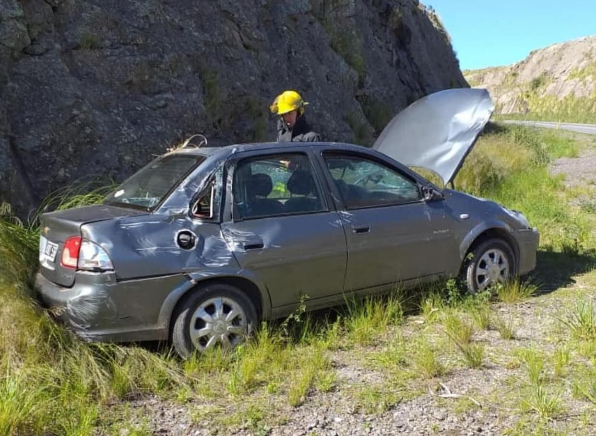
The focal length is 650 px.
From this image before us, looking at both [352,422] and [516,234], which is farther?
[516,234]

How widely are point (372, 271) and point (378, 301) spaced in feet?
1.03

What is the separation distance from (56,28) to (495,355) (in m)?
7.78

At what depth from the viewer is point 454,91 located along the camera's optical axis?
25.5 feet

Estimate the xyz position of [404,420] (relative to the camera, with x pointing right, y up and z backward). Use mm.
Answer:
(617, -1178, -3787)

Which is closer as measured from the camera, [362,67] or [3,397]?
[3,397]

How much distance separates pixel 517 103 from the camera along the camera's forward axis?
7862 cm

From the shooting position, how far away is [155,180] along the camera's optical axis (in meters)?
5.05

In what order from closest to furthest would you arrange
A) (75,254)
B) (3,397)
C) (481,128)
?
1. (3,397)
2. (75,254)
3. (481,128)

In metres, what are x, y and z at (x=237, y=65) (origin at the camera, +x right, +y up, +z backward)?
(-1.10, 2.77, -11.90)

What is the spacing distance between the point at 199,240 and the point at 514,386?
229 centimetres

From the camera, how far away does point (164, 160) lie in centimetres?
534

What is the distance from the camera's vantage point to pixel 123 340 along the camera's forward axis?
4.32 m

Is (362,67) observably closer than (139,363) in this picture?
No

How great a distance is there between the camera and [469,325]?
17.0ft

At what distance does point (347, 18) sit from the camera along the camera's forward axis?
17.0 meters

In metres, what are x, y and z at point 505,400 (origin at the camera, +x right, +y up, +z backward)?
(1.26, -1.11, -3.97)

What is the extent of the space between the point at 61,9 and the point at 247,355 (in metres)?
7.25

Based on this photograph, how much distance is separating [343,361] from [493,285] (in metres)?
2.01

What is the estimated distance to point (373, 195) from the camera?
5.46 m

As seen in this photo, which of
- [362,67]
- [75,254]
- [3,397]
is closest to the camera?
[3,397]

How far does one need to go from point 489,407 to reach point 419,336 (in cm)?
121

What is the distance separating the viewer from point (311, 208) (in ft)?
16.8
